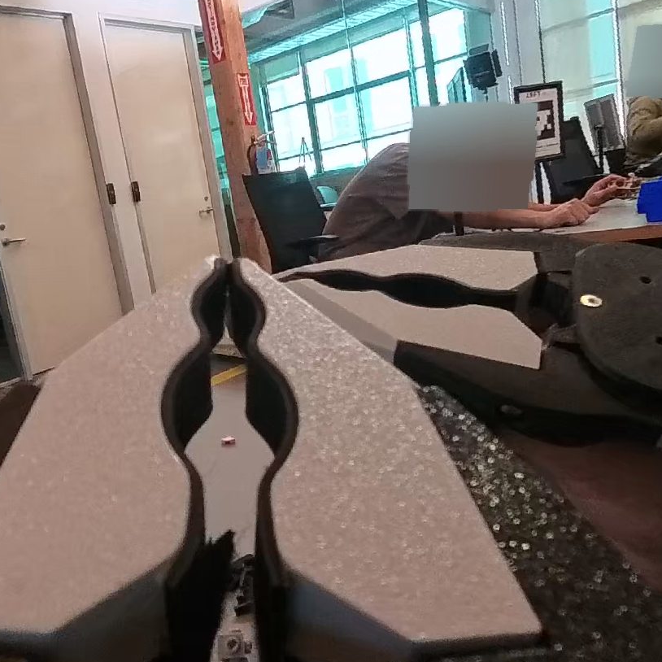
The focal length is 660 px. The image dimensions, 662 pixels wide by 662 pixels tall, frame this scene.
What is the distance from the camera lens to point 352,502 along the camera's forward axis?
79 mm

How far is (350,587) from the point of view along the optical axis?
6.9 centimetres

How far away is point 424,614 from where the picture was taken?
0.224 feet

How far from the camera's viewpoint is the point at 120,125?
15.601 feet

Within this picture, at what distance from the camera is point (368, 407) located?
0.09 metres
